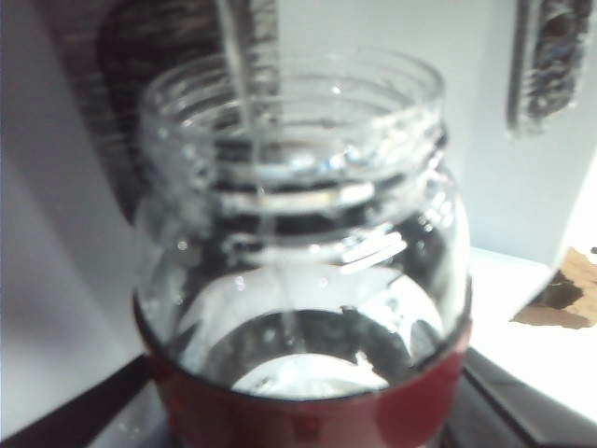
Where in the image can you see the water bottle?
(298,281)

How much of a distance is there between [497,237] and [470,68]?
9.6cm

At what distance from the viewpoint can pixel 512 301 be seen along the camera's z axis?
23.0cm

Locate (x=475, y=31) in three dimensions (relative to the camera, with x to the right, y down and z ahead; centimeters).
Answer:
(8.6, -9.9, 21.8)

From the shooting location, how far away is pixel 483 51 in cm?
21.9

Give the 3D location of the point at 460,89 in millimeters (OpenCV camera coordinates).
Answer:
(85, -75, 236)

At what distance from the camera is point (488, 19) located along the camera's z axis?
21.1 centimetres

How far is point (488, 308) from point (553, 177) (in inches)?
2.96

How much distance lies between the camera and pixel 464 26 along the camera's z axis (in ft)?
0.727

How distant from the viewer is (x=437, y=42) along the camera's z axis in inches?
9.23

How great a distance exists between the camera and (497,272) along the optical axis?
243 millimetres

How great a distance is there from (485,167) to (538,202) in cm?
3.3

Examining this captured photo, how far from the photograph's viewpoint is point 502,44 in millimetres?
209

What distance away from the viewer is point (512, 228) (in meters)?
0.238
